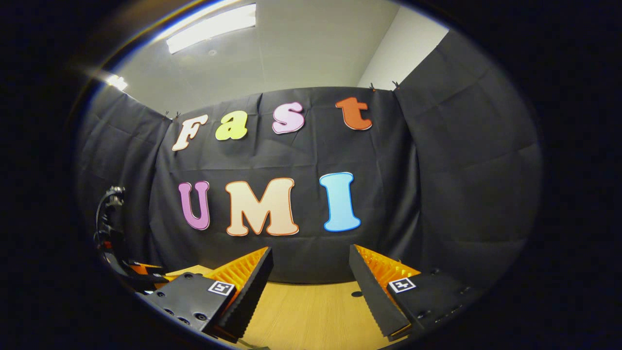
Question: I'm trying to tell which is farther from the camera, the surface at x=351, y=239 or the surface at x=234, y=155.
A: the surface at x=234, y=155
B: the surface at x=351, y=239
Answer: A: the surface at x=234, y=155

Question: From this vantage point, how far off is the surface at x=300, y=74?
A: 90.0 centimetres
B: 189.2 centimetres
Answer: B: 189.2 centimetres

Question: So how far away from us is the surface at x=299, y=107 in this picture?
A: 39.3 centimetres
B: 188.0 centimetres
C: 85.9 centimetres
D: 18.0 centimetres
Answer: C: 85.9 centimetres

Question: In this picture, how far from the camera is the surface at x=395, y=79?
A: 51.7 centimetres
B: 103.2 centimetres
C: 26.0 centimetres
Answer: B: 103.2 centimetres

